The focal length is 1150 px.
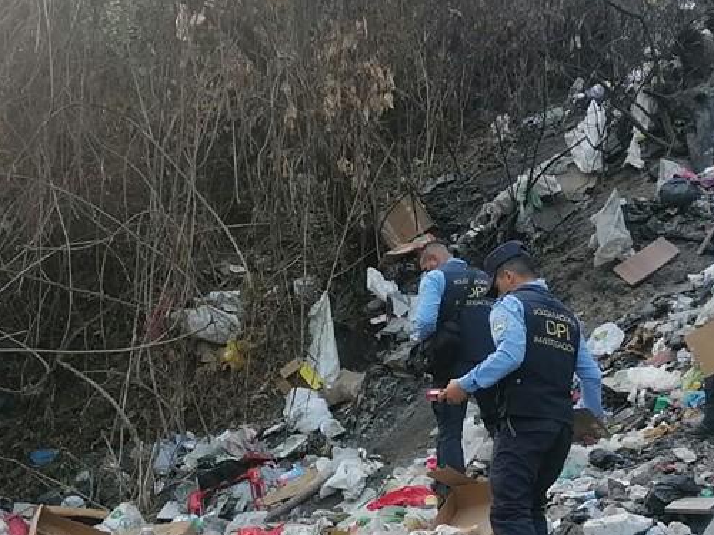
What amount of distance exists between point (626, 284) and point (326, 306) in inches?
80.3

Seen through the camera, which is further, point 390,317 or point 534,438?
point 390,317

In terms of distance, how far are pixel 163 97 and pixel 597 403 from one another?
166 inches

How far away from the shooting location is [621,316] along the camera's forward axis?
7.46 meters

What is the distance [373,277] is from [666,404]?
2737 mm

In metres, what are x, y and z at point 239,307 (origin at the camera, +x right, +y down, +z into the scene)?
(-0.82, 0.29, 8.03)

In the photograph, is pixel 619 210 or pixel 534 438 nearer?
pixel 534 438

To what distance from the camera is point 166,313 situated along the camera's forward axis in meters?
7.86

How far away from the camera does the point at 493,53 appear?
354 inches

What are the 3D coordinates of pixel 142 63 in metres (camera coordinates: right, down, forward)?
(-1.44, -1.36, 7.80)

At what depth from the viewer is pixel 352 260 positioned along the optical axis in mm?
8561

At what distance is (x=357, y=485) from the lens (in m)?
6.63

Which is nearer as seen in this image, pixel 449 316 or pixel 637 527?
pixel 637 527

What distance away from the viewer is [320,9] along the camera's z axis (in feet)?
25.5

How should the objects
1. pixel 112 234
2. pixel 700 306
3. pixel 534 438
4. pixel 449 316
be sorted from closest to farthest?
pixel 534 438, pixel 449 316, pixel 700 306, pixel 112 234

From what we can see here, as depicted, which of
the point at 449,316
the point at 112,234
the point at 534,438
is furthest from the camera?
the point at 112,234

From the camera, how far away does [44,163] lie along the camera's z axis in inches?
308

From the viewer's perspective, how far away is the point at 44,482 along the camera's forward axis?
8004 millimetres

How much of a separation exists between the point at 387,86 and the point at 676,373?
2820 millimetres

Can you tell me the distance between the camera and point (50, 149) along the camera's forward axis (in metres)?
7.87

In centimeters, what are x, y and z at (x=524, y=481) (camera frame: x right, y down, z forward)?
(64, 81, 428)

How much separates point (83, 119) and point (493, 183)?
10.9ft

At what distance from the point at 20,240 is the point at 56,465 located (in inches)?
63.7
